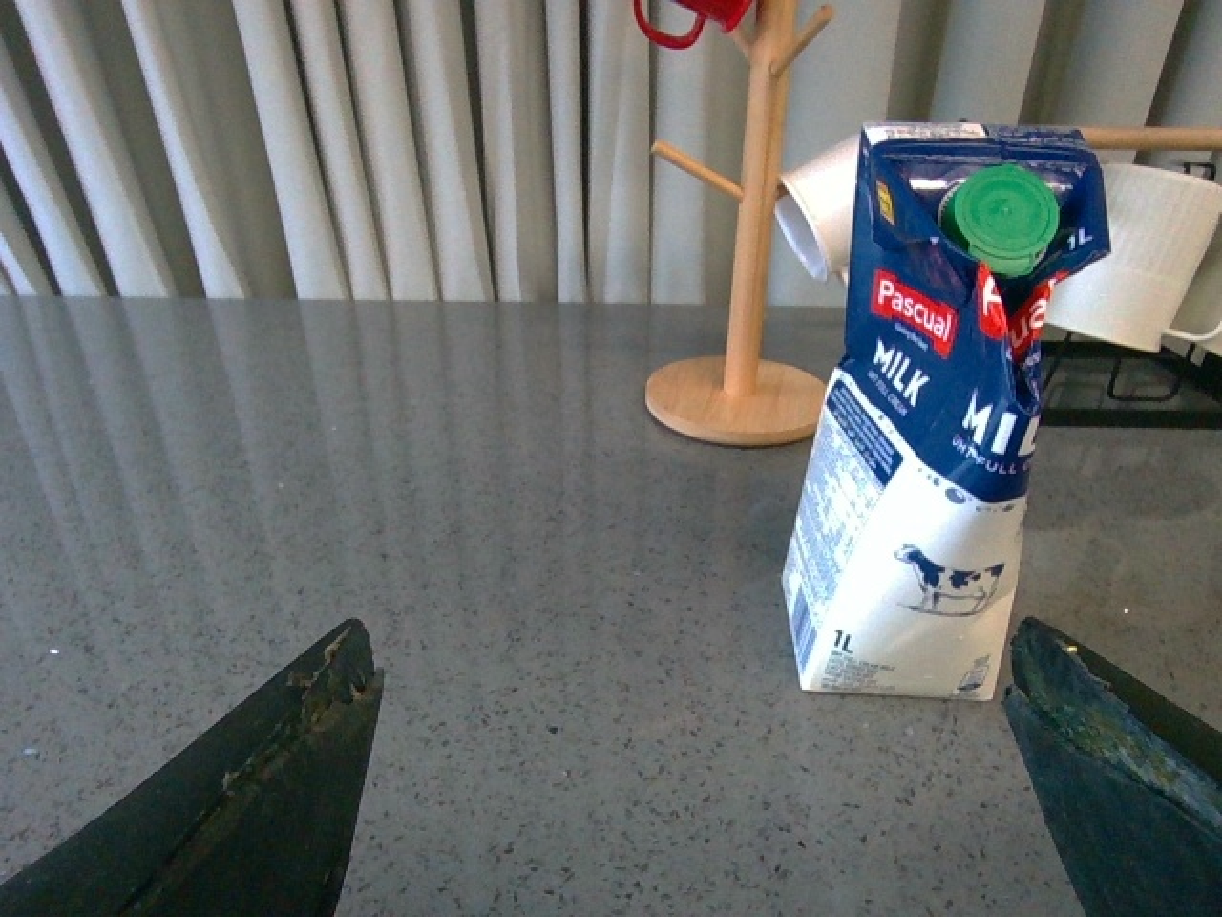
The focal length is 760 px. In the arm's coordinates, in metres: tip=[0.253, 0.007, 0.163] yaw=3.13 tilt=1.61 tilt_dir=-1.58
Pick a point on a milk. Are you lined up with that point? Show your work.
Milk: pixel (946, 409)
Spot straight below the gripper: below the image
Gap right in the image ≈ 0.091 m
Gap up in the image ≈ 0.129 m
Image right, in the arm's axes = (cos(yaw), sin(yaw)) = (cos(3.13), sin(3.13)) = (-1.000, 0.012)
Image up, in the arm's axes = (-sin(yaw), cos(yaw)) = (-0.012, -1.000)
Move = gap right * image right + gap up * image up = 0.091 * (-1.000, 0.012) + 0.129 * (-0.012, -1.000) = (-0.093, -0.128) m
Target = tip + move = (0.253, 0.007) + (-0.093, -0.128) = (0.160, -0.121) m
Length of the move = sqrt((-0.093)^2 + (-0.128)^2) = 0.158 m
Lined up (within 0.02 m)? 0.158 >= 0.02, so no
